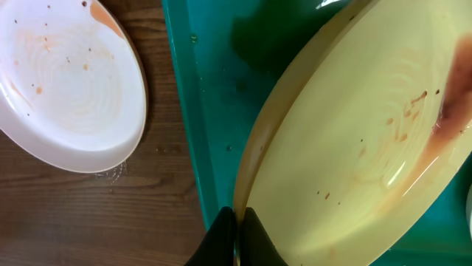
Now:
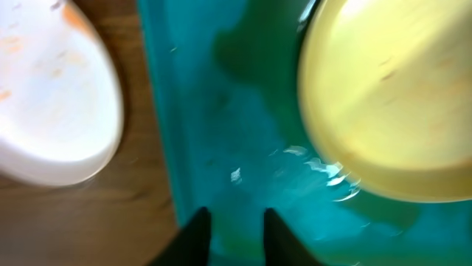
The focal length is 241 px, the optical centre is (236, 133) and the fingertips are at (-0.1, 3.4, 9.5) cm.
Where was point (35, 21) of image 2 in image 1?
[66, 19]
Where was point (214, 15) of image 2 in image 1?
[231, 2]
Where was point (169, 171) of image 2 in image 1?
[192, 161]
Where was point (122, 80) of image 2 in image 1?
[145, 71]
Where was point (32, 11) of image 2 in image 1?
[64, 10]
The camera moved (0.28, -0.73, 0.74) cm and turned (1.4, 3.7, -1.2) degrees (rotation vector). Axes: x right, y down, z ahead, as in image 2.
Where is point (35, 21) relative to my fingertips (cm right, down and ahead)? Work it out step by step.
In image 1: (66, 19)
Lens distortion: small, but there's too little parallax to triangulate reliably
Depth by eye ≈ 19.2 cm
Right of the camera ≈ -16.3 cm
Down from the camera ≈ -9.0 cm
Offset = (right, down, depth) − fingertips = (-16.3, -9.0, 19.2) − (-0.1, 3.4, 9.5) = (-16.2, -12.4, 9.7) cm
Is that point where the fingertips would close? no
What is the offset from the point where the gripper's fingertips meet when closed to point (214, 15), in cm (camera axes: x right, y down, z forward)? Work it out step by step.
In image 1: (231, 2)
Lens distortion: small
Corrected for the turn = (231, 2) rotated by (-1.4, -3.7, 1.2) degrees = (218, 9)
Parallax in y = 9 − 15 = -6 px, too small to triangulate
Depth by eye ≈ 16.9 cm
Right of the camera = (x − centre x) × depth / focal length = (214 − 236) × 16.9 / 241 = -1.5 cm
Down from the camera = (y − centre y) × depth / focal length = (15 − 133) × 16.9 / 241 = -8.3 cm
Offset = (right, down, depth) − fingertips = (-1.5, -8.3, 16.9) − (-0.1, 3.4, 9.5) = (-1.4, -11.7, 7.4) cm
Is that point where the fingertips would close? no
